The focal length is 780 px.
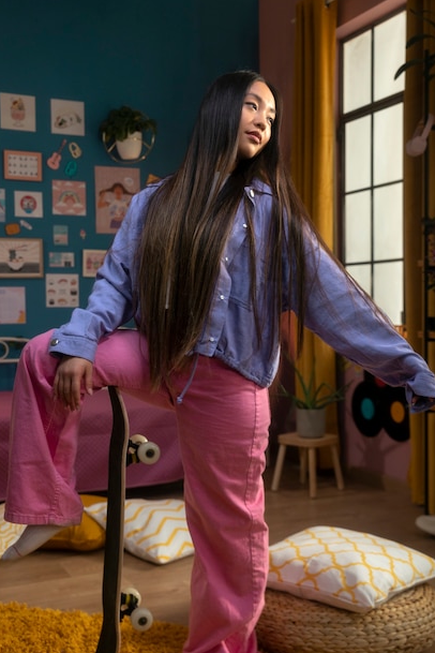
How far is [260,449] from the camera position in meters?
1.70

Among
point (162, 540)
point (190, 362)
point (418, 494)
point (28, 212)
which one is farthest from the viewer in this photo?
point (28, 212)

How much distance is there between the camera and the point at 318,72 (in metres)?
4.06

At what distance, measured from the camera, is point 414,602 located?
2074 millimetres

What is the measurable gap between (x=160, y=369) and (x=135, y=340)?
79 mm

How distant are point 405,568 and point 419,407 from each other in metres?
0.78

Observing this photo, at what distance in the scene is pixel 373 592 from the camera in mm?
1995

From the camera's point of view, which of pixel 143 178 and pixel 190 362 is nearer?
pixel 190 362

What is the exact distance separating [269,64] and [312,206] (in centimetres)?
119

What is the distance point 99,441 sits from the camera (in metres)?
3.51

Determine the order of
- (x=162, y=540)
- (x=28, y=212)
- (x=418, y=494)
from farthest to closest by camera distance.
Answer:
(x=28, y=212) > (x=418, y=494) > (x=162, y=540)

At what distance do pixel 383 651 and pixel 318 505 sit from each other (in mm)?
1624

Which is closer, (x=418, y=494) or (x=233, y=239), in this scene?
(x=233, y=239)

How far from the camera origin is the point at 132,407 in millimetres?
3670

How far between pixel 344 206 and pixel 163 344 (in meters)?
2.99

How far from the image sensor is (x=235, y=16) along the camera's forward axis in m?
4.82

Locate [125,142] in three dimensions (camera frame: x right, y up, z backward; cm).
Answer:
(-52, 105, -444)

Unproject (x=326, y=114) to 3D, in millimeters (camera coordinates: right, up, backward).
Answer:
(563, 1099, -4046)

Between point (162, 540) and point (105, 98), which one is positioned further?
point (105, 98)

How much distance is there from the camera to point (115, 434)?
1.61 metres

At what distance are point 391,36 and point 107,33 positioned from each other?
64.3 inches

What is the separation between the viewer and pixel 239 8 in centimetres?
483

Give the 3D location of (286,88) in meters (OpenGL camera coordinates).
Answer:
(0.41, 1.40, -4.60)
